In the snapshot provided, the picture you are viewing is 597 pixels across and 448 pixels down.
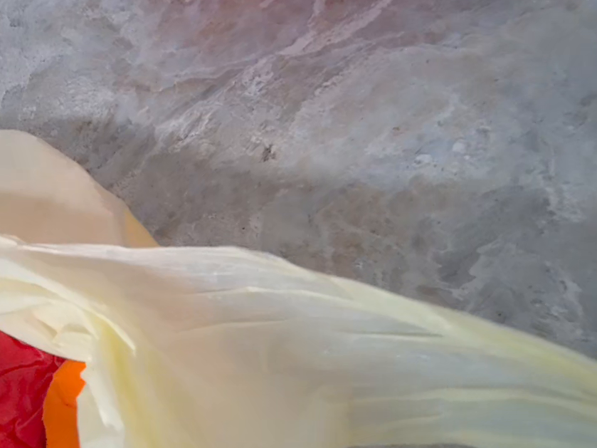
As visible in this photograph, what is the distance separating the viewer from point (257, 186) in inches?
11.51

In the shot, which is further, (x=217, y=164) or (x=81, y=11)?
(x=81, y=11)

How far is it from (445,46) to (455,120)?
4.3 centimetres

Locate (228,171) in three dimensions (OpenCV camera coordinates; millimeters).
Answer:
(-42, -29, 297)

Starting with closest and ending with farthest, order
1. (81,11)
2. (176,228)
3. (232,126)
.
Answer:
1. (176,228)
2. (232,126)
3. (81,11)

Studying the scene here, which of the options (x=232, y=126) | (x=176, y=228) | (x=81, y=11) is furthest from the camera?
(x=81, y=11)

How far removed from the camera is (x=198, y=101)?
0.319 metres

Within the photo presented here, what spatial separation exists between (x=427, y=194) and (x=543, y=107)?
64 millimetres

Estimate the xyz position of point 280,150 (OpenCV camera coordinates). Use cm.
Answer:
(-1.3, -3.8, 30.1)

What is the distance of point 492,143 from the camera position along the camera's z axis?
296 millimetres

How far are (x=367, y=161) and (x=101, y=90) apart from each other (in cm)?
18.1

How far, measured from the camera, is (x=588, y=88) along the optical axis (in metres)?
0.305

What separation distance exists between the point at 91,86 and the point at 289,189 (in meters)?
0.161

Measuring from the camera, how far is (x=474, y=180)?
0.945ft

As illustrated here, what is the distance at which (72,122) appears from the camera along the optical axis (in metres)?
0.321

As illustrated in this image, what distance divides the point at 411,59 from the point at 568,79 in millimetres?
70

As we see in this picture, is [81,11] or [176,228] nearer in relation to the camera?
[176,228]

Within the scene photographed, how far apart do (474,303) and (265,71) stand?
0.558 feet

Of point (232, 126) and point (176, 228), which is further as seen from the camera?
point (232, 126)

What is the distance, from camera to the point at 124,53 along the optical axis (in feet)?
1.117

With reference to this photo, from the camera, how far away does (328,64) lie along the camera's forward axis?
0.322m

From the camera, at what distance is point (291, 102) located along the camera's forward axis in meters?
0.313

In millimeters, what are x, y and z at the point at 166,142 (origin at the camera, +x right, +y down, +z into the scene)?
(-83, -49, 308)
